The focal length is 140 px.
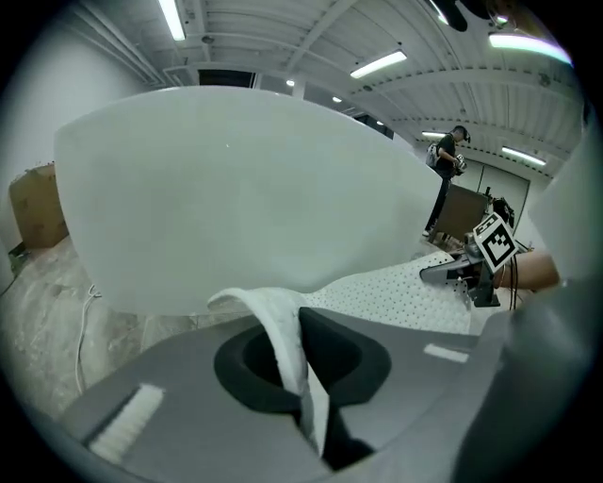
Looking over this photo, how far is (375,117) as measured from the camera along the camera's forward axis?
340.7 centimetres

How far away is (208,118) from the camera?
209mm
